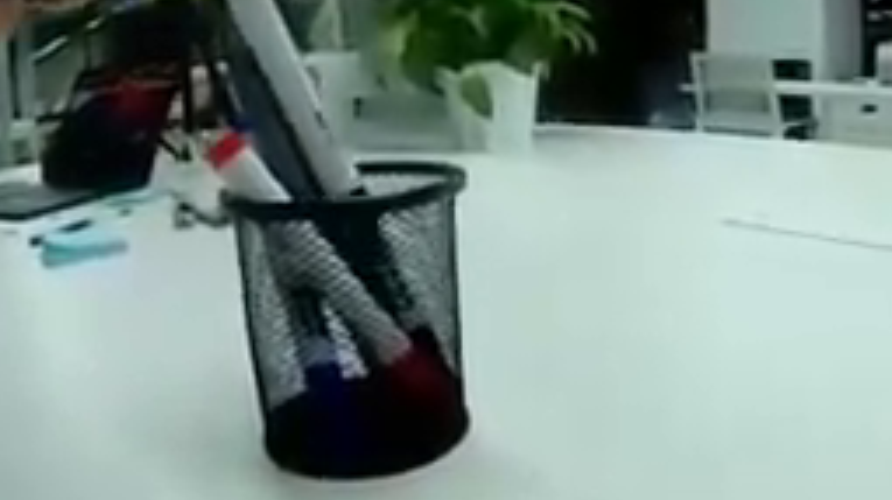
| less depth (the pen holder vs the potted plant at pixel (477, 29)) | pen holder |
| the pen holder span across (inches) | 2.8 |
